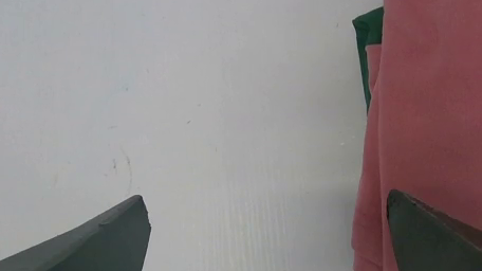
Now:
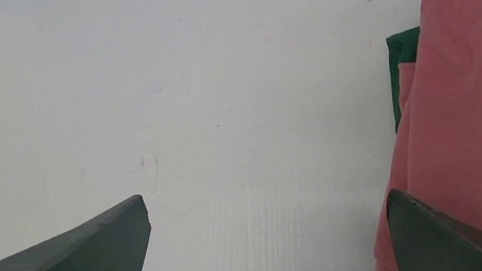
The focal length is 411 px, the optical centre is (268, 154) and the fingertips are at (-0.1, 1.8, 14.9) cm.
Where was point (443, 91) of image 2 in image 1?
[410, 72]
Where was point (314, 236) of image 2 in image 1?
[293, 228]
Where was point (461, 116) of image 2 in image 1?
[430, 97]
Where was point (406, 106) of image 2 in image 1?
[375, 89]
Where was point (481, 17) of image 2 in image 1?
out of view
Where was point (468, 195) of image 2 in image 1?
[442, 178]
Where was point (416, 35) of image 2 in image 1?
[381, 15]
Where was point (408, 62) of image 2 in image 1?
[375, 44]
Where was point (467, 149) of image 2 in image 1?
[438, 131]
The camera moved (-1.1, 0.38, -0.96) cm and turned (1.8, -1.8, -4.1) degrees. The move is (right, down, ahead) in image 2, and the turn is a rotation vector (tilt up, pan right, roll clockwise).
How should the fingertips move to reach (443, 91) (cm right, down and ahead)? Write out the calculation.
In image 1: (410, 72)
Lens distortion: small
With the camera's turn undone = (410, 72) rotated by (-1.8, 1.8, 4.1) degrees = (429, 95)
Parallax in x = 429 - 443 = -14 px
Pixels from centre = 429 - 268 = 161 px
Depth = (focal length × move right - pixels from centre × move ahead) / parallax = (411 × (-1.1) - 161 × (-0.96)) / (-14) = (-452.1 - (-154.56)) / (-14) = -297.54 / (-14) = 21.3 cm
Right of the camera = (x - centre x) × depth / focal length = (443 - 268) × 21.3 / 411 = 9.1 cm
Down from the camera = (y - centre y) × depth / focal length = (91 - 154) × 21.3 / 411 = -3.3 cm
Offset = (right, down, depth) - fingertips = (9.1, -3.3, 21.3) - (-0.1, 1.8, 14.9) = (9.2, -5.1, 6.4) cm
Would closing now pinch that exact spot? no
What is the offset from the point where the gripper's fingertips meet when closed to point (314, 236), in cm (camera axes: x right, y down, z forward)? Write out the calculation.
In image 1: (293, 228)
Lens distortion: small
With the camera's turn undone = (293, 228) rotated by (-1.8, 1.8, 4.1) degrees = (300, 244)
Parallax in x = 300 - 314 = -14 px
Pixels from centre = 300 - 268 = 32 px
Depth = (focal length × move right - pixels from centre × move ahead) / parallax = (411 × (-1.1) - 32 × (-0.96)) / (-14) = (-452.1 - (-30.72)) / (-14) = -421.38 / (-14) = 30.1 cm
Right of the camera = (x - centre x) × depth / focal length = (314 - 268) × 30.1 / 411 = 3.4 cm
Down from the camera = (y - centre y) × depth / focal length = (236 - 154) × 30.1 / 411 = 6.0 cm
Offset = (right, down, depth) - fingertips = (3.4, 6.0, 30.1) - (-0.1, 1.8, 14.9) = (3.5, 4.2, 15.2) cm
Would closing now pinch that exact spot? no
